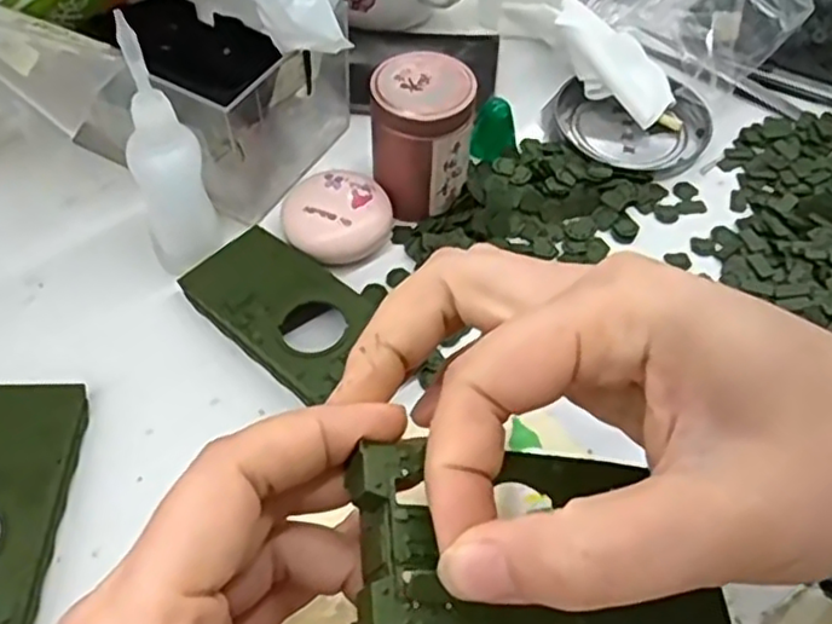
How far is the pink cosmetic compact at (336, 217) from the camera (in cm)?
34.6
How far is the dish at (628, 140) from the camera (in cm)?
40.6
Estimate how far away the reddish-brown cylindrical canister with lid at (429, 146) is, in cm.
34.7
